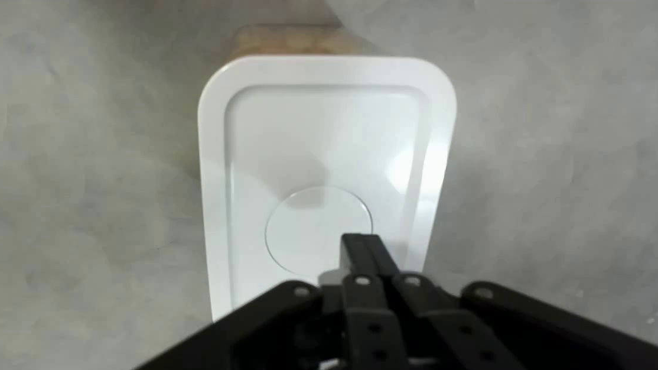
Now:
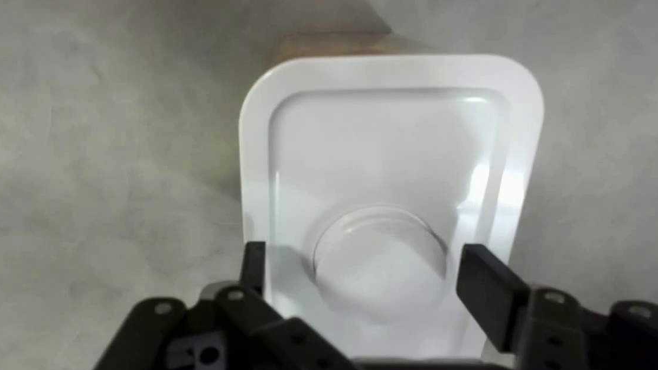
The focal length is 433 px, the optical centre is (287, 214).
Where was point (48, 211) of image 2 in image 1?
[5, 203]
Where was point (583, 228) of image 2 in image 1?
[502, 218]
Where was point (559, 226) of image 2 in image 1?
[481, 216]
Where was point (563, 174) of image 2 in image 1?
[484, 171]
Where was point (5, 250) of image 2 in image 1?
out of view
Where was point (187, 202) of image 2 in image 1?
[143, 195]
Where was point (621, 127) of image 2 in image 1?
[532, 131]
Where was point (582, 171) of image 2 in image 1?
[500, 169]
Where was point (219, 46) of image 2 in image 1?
[172, 49]
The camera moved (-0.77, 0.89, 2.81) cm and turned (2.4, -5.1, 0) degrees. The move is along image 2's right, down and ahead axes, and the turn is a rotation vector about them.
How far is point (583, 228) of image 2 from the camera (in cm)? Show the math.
In image 1: (502, 218)
Lens distortion: small
Without the rotation = (502, 218) rotated by (-2.4, 5.1, 0) degrees = (553, 237)
Disparity in x = 553 - 583 = -30 px
Pixels from centre = 553 - 287 = 266 px
Depth = (focal length * move right - pixels from centre * move ahead) / disparity = (433 * (-0.77) - 266 * 2.81) / (-30) = (-333.41 - 747.46) / (-30) = -1080.87 / (-30) = 36.0 cm
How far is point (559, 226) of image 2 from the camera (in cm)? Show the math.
In image 1: (481, 216)
Lens distortion: small
Without the rotation = (481, 216) rotated by (-2.4, 5.1, 0) degrees = (530, 235)
Disparity in x = 530 - 559 = -29 px
Pixels from centre = 530 - 287 = 243 px
Depth = (focal length * move right - pixels from centre * move ahead) / disparity = (433 * (-0.77) - 243 * 2.81) / (-29) = (-333.41 - 682.83) / (-29) = -1016.24 / (-29) = 35.0 cm
